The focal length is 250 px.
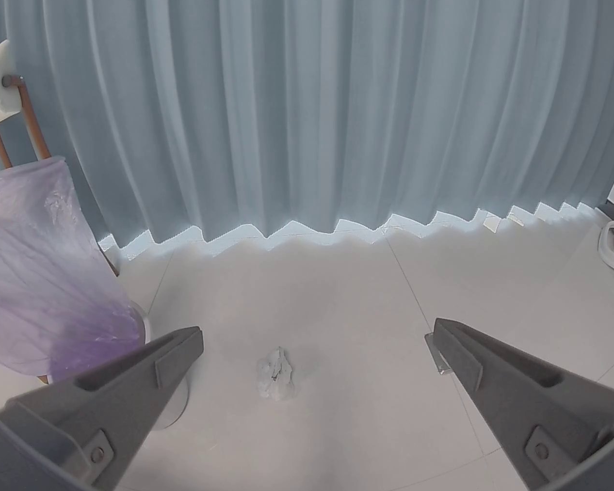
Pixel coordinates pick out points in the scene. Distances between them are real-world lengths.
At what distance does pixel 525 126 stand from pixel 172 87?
106.5 cm

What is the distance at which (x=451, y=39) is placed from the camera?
1.500 ft

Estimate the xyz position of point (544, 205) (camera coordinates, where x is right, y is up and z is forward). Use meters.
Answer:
(1.087, 0.145, 0.856)

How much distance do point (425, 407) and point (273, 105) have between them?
813 mm

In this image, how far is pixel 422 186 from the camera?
77.8cm

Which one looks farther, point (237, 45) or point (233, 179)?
point (233, 179)

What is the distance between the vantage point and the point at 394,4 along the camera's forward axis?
409 millimetres

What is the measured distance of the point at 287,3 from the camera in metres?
0.441

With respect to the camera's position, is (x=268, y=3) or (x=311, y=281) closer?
(x=268, y=3)

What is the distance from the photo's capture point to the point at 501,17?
0.382 m

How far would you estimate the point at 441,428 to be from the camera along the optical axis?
0.425 metres

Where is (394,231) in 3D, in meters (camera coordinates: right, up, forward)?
(0.312, 0.046, 0.863)

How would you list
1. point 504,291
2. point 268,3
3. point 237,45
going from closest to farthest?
point 268,3
point 237,45
point 504,291

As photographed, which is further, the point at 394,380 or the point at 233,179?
the point at 233,179

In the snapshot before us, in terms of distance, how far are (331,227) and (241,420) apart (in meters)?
0.618

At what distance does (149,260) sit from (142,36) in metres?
0.715

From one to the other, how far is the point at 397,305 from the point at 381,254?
0.191 m

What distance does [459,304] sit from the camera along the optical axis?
0.630 metres

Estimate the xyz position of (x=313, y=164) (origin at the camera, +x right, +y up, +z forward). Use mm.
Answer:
(19, 240, 720)

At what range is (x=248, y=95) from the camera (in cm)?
56.0

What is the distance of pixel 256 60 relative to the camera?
0.490 metres

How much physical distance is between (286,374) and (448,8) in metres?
0.965

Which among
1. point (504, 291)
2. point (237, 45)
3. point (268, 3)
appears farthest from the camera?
point (504, 291)
